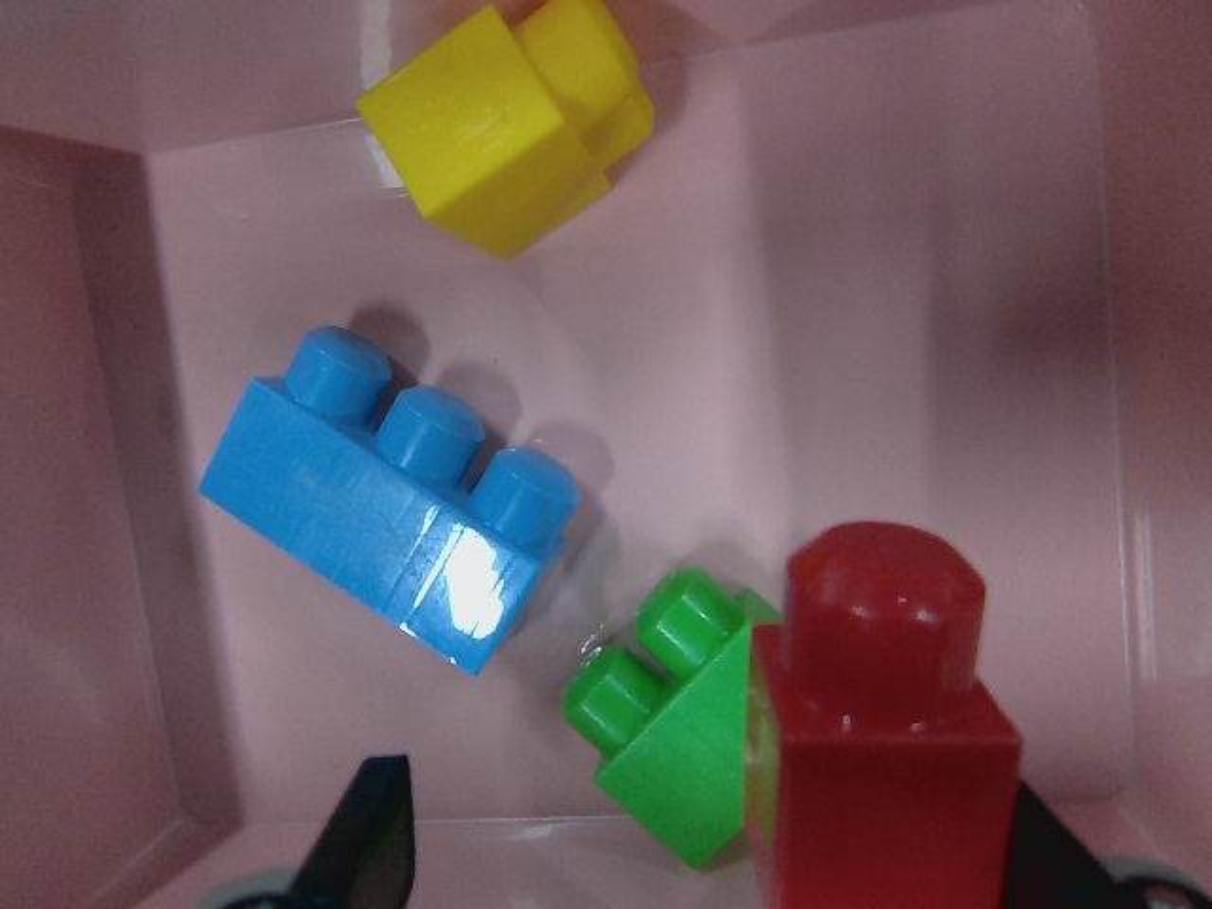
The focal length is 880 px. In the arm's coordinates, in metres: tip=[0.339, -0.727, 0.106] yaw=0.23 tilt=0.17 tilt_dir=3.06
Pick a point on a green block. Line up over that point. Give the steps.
Green block: pixel (661, 722)
Going straight down, the gripper lands at: (701, 657)
Offset right in the image ~ -0.010 m
Offset up in the image ~ -0.018 m
Image right, in the arm's axes = (cos(yaw), sin(yaw)) = (cos(0.23), sin(0.23)) = (0.974, 0.228)
Image up, in the arm's axes = (-sin(yaw), cos(yaw)) = (-0.228, 0.974)
Move = offset right * image right + offset up * image up = -0.010 * (0.974, 0.228) + (-0.018) * (-0.228, 0.974) = (-0.006, -0.020) m
New position = tip + move = (0.339, -0.727) + (-0.006, -0.020) = (0.333, -0.747) m
Length of the move = sqrt((-0.006)**2 + (-0.020)**2) = 0.021 m
Lined up already (within 0.02 m)? 0.021 >= 0.02, so no
